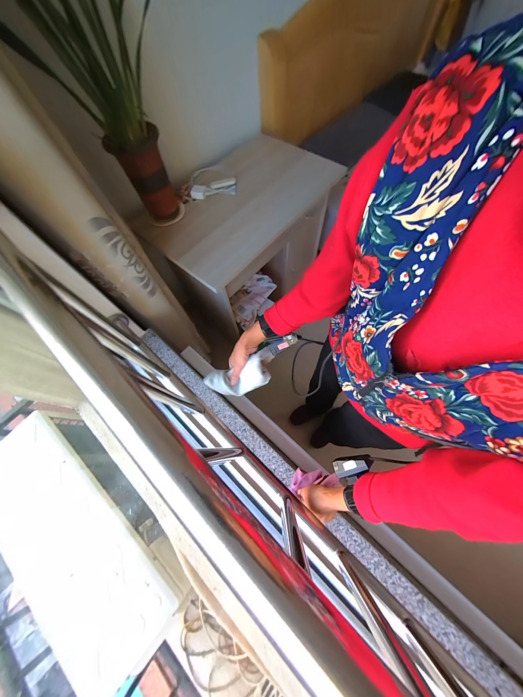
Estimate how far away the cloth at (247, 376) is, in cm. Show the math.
Opposite edges: (206, 386), (273, 356)
True size ≈ 18.4 cm
Size in the image = sqrt((273 - 206)^2 + (386 - 356)^2) = 73 px
Focal length ≈ 230 px
Depth = focal length * true size / size in the image = 230 * 18.4 / 73 = 58.0 cm
